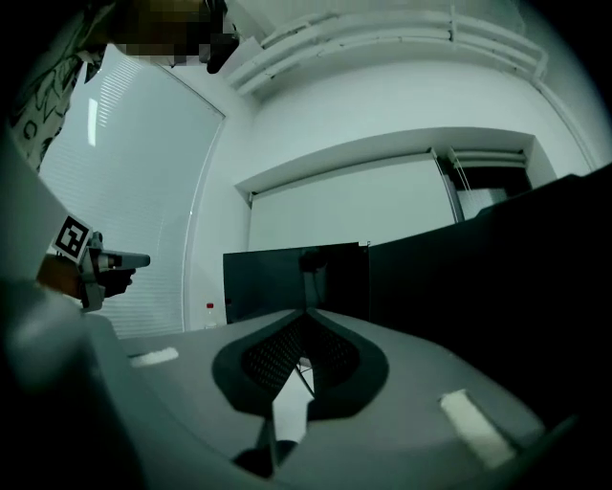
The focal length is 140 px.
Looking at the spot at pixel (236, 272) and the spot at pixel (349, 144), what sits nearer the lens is the spot at pixel (236, 272).
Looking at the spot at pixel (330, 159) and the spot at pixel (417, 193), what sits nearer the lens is the spot at pixel (417, 193).
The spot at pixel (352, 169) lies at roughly seventy-seven centimetres from the camera.
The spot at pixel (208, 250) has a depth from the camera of seventy-nine centimetres.
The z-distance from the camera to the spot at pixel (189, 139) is sixty-seven centimetres.
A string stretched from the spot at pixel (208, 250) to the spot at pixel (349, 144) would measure one hundred one centimetres.
